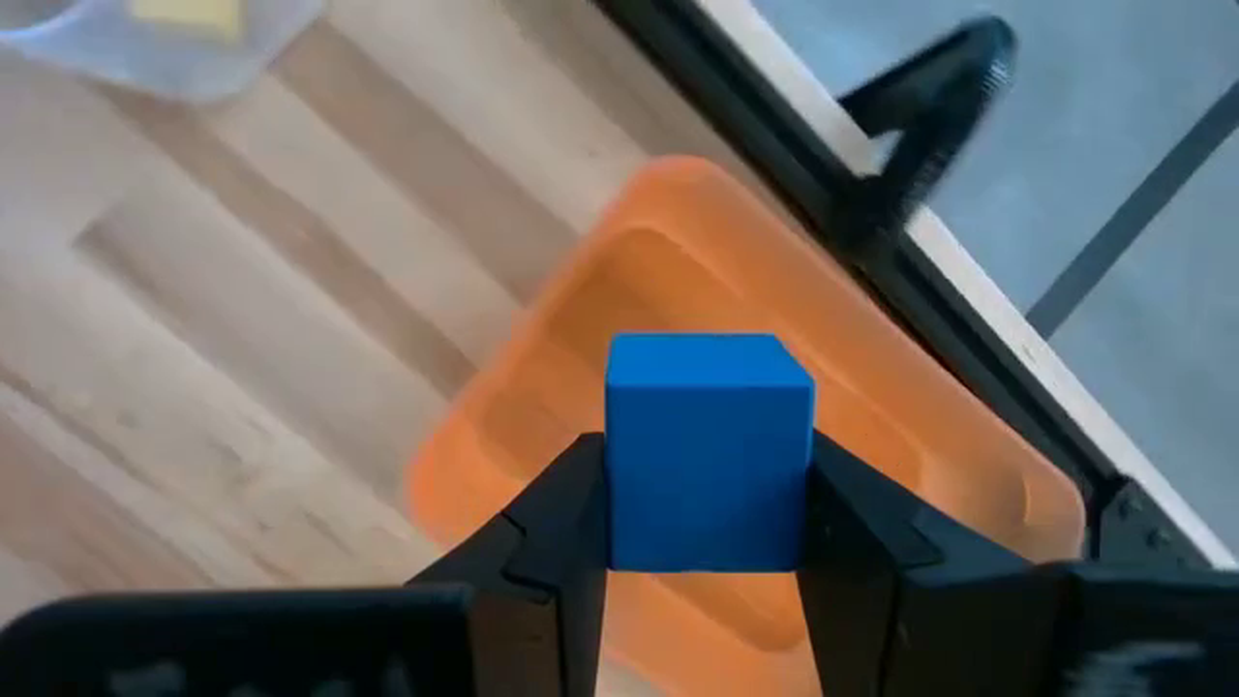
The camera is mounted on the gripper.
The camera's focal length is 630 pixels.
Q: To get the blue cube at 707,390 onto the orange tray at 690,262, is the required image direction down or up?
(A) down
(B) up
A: B
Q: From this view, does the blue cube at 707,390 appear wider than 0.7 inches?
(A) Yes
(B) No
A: A
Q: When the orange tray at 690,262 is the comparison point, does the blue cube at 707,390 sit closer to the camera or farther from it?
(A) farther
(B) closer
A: B
